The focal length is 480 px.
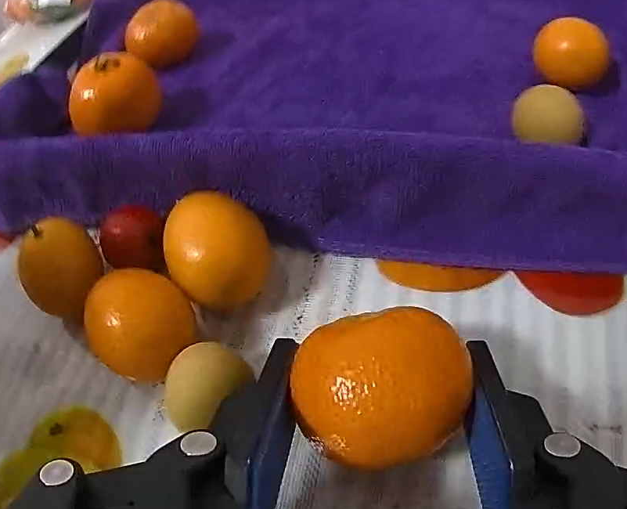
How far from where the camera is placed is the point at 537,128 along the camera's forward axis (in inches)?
5.84

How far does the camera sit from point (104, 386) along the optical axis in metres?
0.142

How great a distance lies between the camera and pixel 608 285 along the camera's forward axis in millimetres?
129

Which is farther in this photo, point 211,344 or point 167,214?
point 167,214

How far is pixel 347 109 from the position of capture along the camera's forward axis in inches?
7.69

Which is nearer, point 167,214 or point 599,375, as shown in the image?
point 599,375

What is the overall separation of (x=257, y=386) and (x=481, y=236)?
7.9 cm

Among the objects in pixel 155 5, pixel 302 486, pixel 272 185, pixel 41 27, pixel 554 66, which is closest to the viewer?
pixel 302 486

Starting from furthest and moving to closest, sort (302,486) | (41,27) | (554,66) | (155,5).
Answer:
(41,27)
(155,5)
(554,66)
(302,486)

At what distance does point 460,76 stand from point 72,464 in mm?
203

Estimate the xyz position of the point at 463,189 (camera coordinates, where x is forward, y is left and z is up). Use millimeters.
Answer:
(129, -42, 18)

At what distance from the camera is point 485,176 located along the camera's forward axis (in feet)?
0.409

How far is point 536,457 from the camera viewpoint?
0.070 meters

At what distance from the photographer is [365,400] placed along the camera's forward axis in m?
0.091

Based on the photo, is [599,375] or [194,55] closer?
[599,375]

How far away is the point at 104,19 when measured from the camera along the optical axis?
0.847 ft

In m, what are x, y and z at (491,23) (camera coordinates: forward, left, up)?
(0.226, -0.093, 0.124)

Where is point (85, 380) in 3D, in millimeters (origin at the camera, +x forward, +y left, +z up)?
(144, 77, -42)

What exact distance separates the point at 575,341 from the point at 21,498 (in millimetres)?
139

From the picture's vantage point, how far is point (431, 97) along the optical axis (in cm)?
19.1

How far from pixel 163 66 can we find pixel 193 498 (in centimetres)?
23.2

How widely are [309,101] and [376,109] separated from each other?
0.031 m

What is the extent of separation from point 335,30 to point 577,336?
19.9 cm
